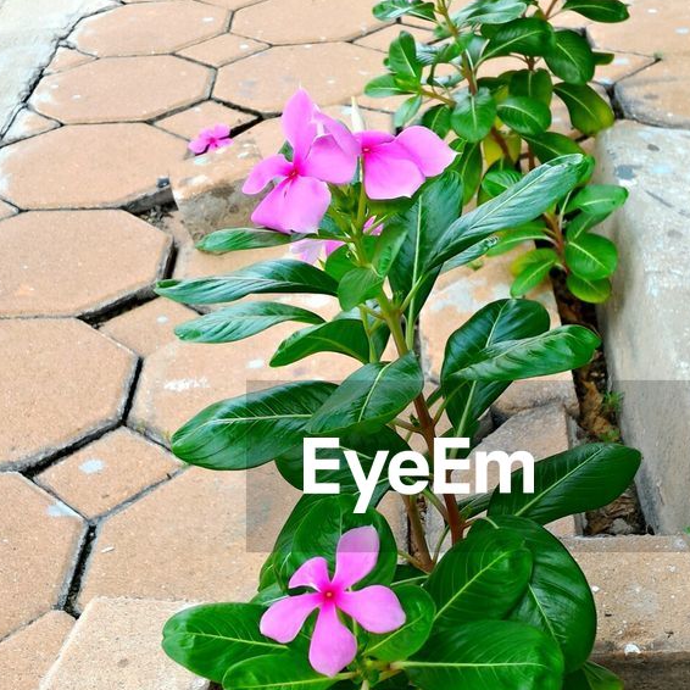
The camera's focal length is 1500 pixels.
farther from camera (the interlocking paver @ [49, 265] vs the green leaf @ [249, 283]) - the interlocking paver
